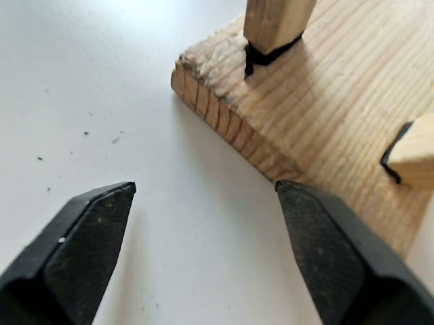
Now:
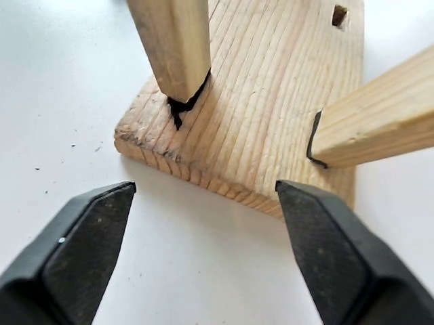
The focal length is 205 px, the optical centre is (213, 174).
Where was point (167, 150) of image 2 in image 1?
moved
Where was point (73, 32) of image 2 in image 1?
out of view
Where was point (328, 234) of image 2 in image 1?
on the gripper
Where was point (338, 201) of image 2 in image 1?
on the gripper
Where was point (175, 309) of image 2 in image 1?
out of view
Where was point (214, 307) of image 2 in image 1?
out of view
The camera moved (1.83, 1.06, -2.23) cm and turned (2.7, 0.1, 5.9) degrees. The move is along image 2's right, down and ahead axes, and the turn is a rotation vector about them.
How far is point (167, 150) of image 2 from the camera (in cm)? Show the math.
In image 1: it moved, so can't triangulate
Estimated depth ≈ 11.0 cm
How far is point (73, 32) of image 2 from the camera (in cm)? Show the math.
In image 1: out of view, so can't triangulate
Estimated depth ≈ 15.3 cm
